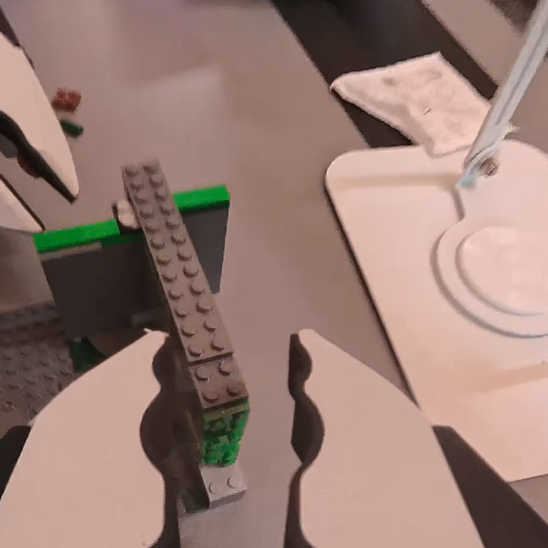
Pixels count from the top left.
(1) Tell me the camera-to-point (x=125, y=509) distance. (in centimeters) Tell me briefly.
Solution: In camera coordinates, point (x=125, y=509) has a depth of 6.9 cm.
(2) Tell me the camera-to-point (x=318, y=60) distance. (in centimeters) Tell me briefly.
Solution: In camera coordinates, point (x=318, y=60) has a depth of 43.1 cm.
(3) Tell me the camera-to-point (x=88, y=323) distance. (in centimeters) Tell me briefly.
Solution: In camera coordinates, point (x=88, y=323) has a depth of 22.7 cm.
